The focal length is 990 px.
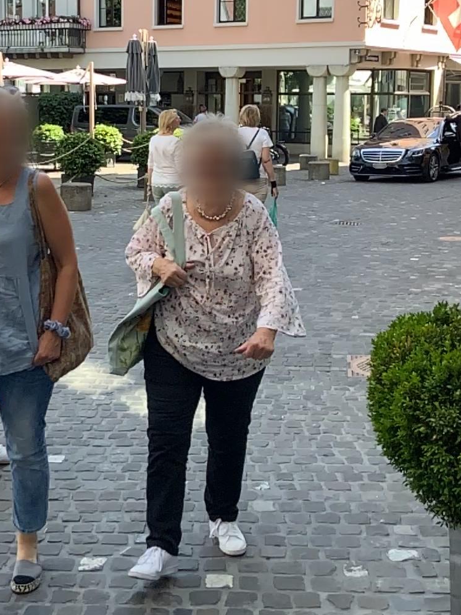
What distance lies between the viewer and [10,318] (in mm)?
3093

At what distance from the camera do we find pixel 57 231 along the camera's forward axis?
3.20 metres

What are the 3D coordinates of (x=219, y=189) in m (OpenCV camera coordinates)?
(-0.04, -0.40, 3.32)

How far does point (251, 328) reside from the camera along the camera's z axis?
340 centimetres

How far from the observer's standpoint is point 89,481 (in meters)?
4.26

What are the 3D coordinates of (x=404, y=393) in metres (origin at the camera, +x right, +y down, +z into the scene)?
(0.41, 0.20, 2.39)

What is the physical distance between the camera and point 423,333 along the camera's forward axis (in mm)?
2449

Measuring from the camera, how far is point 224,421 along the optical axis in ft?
11.5

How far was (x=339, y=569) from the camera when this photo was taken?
349cm

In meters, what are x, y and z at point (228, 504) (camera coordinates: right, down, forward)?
(-0.01, 0.69, 3.59)

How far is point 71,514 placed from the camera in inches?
154

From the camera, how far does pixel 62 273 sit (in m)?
3.18
